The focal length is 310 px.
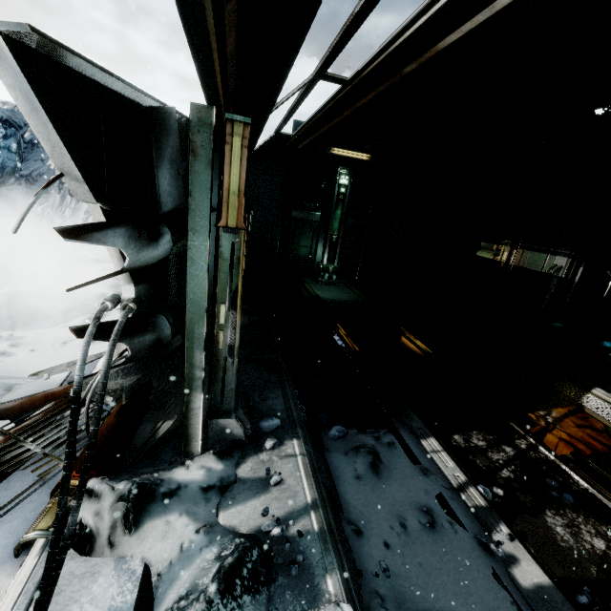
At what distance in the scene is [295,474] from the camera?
8.76ft

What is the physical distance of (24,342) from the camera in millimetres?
4641

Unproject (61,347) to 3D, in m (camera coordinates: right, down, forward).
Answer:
(-3.65, 0.62, 4.57)

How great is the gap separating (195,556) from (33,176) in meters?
15.9

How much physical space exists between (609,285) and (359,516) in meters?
9.39

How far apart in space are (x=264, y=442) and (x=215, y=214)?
2.14m

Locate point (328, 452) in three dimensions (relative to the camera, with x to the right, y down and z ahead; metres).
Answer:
(0.26, 1.64, 3.40)

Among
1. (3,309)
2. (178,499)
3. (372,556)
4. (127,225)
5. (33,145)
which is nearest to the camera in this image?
(127,225)

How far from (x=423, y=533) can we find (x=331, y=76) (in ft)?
15.4

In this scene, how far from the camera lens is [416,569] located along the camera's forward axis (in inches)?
95.3

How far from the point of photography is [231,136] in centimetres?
171

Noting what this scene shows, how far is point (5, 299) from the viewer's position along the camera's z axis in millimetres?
5098

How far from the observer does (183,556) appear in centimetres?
190

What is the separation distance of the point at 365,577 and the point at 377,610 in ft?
0.81

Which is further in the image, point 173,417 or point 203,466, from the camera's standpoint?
point 173,417

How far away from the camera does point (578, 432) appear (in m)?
4.41

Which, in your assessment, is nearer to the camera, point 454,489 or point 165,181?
point 165,181

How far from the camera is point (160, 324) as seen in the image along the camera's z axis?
7.93 ft

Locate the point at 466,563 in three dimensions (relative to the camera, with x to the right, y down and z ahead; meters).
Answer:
(1.35, 2.16, 2.56)

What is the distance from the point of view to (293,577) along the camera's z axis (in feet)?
6.35

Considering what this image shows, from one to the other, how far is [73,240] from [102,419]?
6.90 ft

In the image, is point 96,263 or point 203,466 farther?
point 96,263

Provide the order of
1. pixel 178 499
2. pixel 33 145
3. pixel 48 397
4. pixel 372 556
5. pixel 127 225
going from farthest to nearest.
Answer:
pixel 33 145
pixel 48 397
pixel 372 556
pixel 178 499
pixel 127 225
